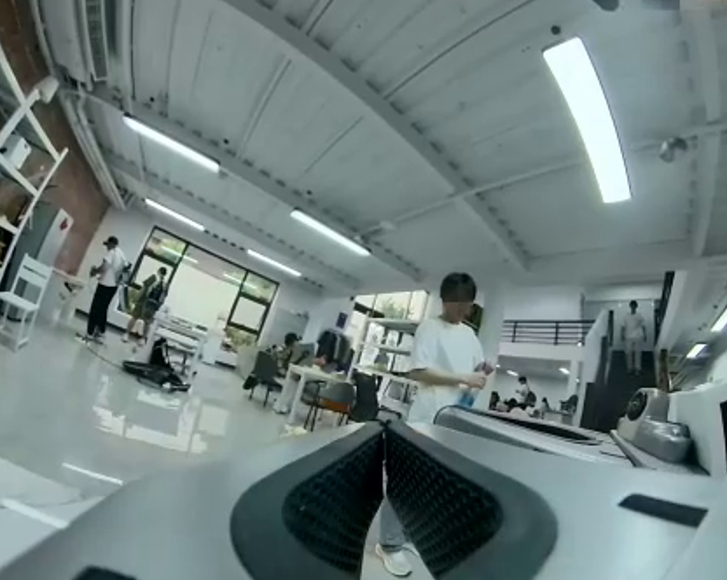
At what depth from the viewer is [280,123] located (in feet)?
7.518

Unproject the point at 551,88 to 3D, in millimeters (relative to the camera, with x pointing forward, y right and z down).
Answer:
(1233, 1212, -1343)

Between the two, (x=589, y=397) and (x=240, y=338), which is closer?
(x=589, y=397)

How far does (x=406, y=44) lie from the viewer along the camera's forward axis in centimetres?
132.9

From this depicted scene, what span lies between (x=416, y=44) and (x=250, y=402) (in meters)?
4.636

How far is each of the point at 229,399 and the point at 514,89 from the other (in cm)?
475.7

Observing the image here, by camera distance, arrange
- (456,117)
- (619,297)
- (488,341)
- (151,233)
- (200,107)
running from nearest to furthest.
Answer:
1. (456,117)
2. (200,107)
3. (488,341)
4. (151,233)
5. (619,297)

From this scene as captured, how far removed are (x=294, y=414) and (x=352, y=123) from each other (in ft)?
11.612

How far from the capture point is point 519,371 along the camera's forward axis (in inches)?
288.43

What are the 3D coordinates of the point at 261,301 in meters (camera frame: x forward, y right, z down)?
(5.355, -2.128, 0.237)

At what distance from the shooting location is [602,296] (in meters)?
6.325

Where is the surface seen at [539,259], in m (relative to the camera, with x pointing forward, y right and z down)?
(3.050, 2.313, -0.406)

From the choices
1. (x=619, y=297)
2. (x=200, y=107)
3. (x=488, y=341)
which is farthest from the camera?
(x=619, y=297)

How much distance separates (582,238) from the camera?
2444 mm

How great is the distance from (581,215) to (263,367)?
457.5 centimetres

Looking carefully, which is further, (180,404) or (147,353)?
(147,353)

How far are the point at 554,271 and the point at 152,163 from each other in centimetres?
614.0

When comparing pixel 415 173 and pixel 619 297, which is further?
pixel 619 297

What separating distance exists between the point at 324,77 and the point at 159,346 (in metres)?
4.178

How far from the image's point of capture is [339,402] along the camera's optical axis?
10.558 ft

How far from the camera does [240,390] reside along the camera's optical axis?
4288 mm

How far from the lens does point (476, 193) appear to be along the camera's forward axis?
95.25 inches

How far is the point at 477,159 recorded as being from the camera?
2066 millimetres
